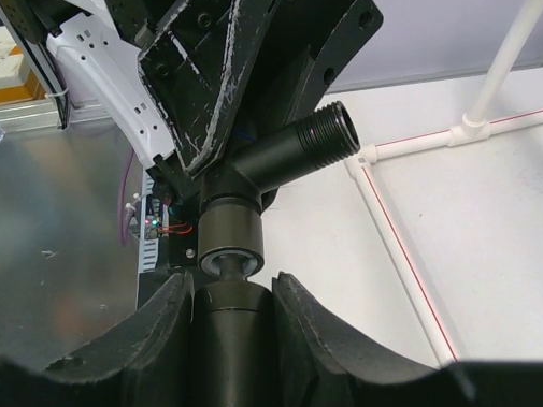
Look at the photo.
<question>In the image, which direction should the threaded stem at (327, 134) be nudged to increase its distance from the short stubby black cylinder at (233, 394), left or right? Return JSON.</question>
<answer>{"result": "right"}</answer>
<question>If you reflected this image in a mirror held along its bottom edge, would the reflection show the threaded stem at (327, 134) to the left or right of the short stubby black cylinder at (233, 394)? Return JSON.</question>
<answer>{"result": "right"}</answer>
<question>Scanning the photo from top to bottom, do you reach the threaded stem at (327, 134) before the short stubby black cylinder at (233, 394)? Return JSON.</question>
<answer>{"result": "yes"}</answer>
